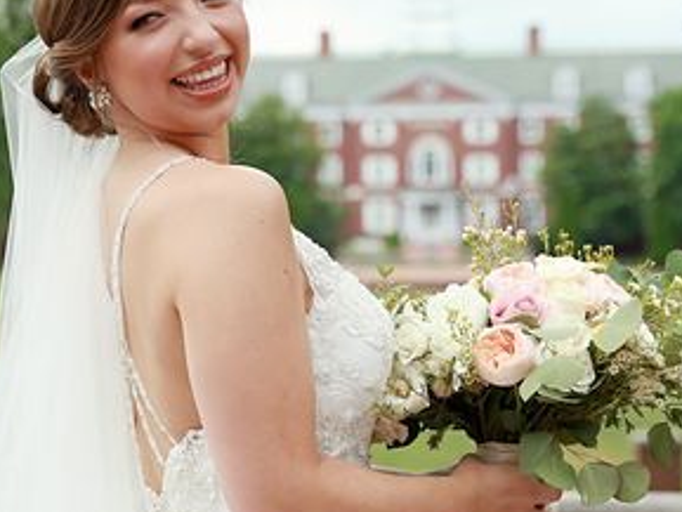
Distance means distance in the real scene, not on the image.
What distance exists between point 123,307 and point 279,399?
1.11ft

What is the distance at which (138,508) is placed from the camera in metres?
2.86

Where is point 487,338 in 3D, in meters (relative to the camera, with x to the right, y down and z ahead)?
(0.20, 0.11, 2.61)

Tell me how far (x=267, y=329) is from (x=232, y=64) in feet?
1.54

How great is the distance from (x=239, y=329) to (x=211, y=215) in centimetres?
16

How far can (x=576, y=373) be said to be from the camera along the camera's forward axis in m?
2.56

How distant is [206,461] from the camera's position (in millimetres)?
2691

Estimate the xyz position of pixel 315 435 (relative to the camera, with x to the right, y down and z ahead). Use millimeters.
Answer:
(-35, 244, 2560)

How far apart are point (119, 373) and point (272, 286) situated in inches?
17.9

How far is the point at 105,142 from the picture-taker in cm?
290

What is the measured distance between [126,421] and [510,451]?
58 cm

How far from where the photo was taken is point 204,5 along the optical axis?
106 inches

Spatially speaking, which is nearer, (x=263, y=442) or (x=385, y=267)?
(x=263, y=442)

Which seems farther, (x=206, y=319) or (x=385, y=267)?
(x=385, y=267)

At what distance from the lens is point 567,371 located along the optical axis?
255 cm

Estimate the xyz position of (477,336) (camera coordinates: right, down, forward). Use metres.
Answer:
(0.19, 0.11, 2.66)

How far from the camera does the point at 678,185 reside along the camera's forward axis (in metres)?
70.5

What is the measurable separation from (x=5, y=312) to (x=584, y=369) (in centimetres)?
102

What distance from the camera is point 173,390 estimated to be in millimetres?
2662

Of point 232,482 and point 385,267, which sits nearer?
point 232,482

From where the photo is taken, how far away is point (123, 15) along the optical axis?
2.65 metres
